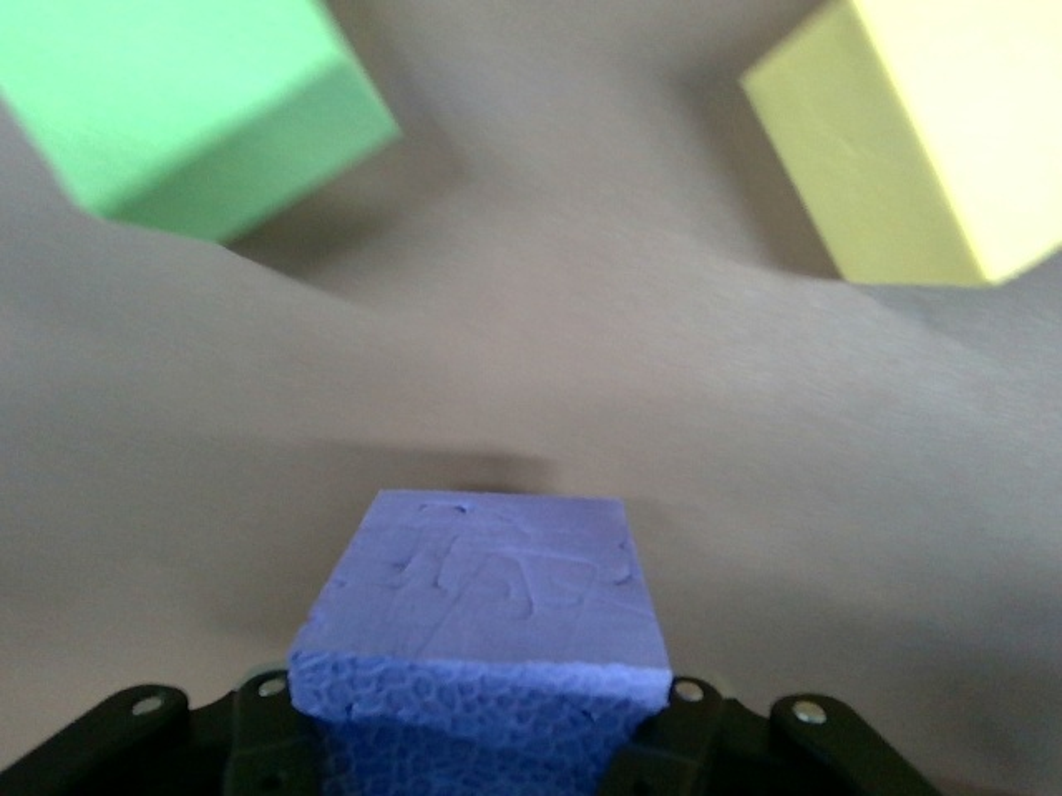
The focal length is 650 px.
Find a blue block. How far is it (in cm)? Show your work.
Pixel: (477, 654)
Endpoints: (294, 643), (662, 643)
Size in the image = 662 - 294 = 368 px
Physical size ~ 5.7 cm
Distance = focal length * physical size / size in the image = 650 * 5.7 / 368 = 10.1 cm
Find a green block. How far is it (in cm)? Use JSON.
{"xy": [186, 116], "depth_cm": 11.8}
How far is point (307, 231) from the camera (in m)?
0.178
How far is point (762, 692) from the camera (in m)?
0.206
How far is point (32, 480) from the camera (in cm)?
19.0
